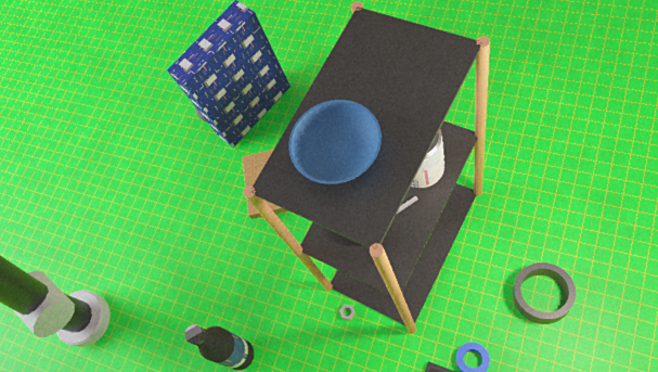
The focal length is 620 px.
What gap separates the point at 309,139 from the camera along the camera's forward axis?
0.768m

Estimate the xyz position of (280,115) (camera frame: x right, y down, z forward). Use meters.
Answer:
(-0.111, -0.159, 1.394)

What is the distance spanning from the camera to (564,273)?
1100 millimetres

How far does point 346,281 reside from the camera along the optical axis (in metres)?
1.211

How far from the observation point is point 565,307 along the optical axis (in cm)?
107.9

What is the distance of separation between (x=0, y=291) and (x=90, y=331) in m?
0.279

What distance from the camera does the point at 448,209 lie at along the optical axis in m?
1.227

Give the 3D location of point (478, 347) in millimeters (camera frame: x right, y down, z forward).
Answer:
(258, 280, 1108)

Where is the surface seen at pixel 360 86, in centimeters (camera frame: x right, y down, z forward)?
(3.9, -12.7, 79.3)

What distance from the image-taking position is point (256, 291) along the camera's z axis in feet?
4.087

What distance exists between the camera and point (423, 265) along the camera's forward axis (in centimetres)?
119.4

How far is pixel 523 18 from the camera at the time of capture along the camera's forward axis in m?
1.364

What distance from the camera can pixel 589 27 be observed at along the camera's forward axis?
4.347 feet
